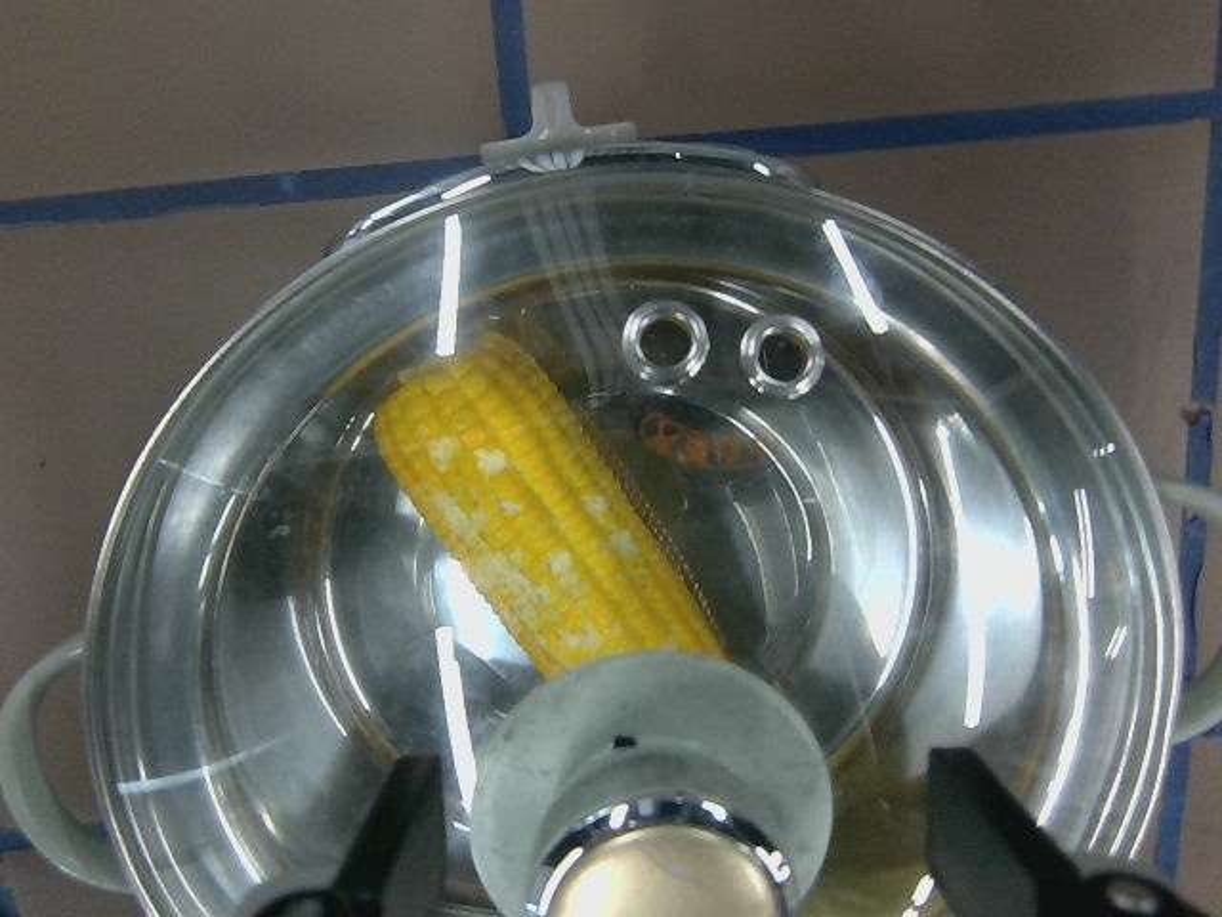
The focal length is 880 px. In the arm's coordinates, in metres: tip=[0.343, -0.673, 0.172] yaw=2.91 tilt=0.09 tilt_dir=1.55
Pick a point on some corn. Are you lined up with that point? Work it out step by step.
Corn: pixel (482, 440)
Where the gripper would land: (682, 784)
Offset right in the picture: about -0.043 m
Offset up in the picture: about 0.053 m
Picture right, in the arm's axes = (cos(yaw), sin(yaw)) = (cos(2.91), sin(2.91)) = (-0.973, 0.230)
Picture up, in the arm's axes = (-sin(yaw), cos(yaw)) = (-0.230, -0.973)
Move = offset right * picture right + offset up * picture up = -0.043 * (-0.973, 0.230) + 0.053 * (-0.230, -0.973) = (0.030, -0.061) m
New position = tip + move = (0.343, -0.673) + (0.030, -0.061) = (0.373, -0.734) m
Length of the move = sqrt(0.030^2 + (-0.061)^2) = 0.068 m
Lined up (within 0.02 m)? 0.068 >= 0.02, so no
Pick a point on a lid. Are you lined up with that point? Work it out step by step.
Lid: pixel (652, 396)
Where the gripper would land: (682, 784)
Offset right in the picture: about 0.002 m
Offset up in the picture: about 0.059 m
Picture right, in the arm's axes = (cos(yaw), sin(yaw)) = (cos(2.91), sin(2.91)) = (-0.973, 0.230)
Picture up, in the arm's axes = (-sin(yaw), cos(yaw)) = (-0.230, -0.973)
Move = offset right * picture right + offset up * picture up = 0.002 * (-0.973, 0.230) + 0.059 * (-0.230, -0.973) = (-0.016, -0.057) m
New position = tip + move = (0.343, -0.673) + (-0.016, -0.057) = (0.327, -0.730) m
Length of the move = sqrt((-0.016)^2 + (-0.057)^2) = 0.059 m
Lined up (within 0.02 m)? 0.059 >= 0.02, so no
